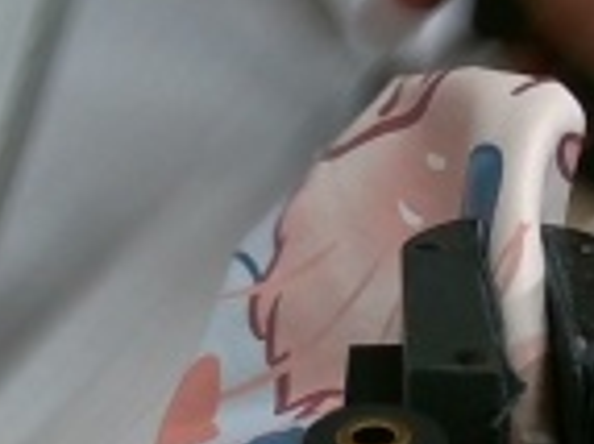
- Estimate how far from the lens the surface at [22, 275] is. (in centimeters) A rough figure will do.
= 22
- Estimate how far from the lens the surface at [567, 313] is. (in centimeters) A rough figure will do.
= 9
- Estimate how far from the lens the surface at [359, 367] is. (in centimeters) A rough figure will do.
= 9
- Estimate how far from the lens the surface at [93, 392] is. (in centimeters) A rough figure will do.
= 21
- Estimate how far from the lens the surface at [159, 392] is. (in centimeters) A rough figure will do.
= 22
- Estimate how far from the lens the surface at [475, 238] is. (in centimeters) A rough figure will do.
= 11
